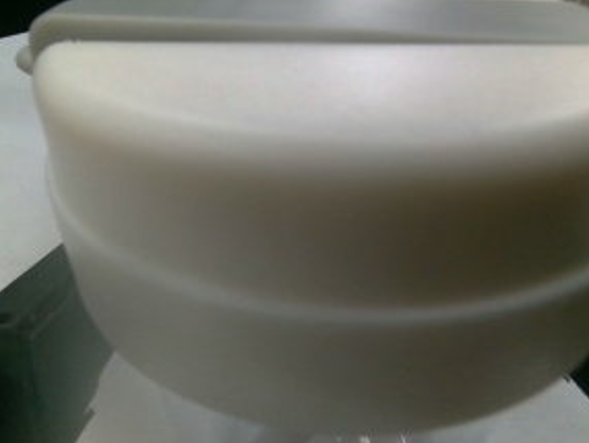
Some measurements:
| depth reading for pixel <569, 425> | 14.3 centimeters |
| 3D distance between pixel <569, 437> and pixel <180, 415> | 12.2 centimeters |
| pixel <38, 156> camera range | 27.5 centimeters |
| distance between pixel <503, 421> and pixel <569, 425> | 2.0 centimeters |
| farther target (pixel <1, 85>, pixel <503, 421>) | pixel <1, 85> |
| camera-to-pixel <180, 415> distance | 14.7 centimeters |
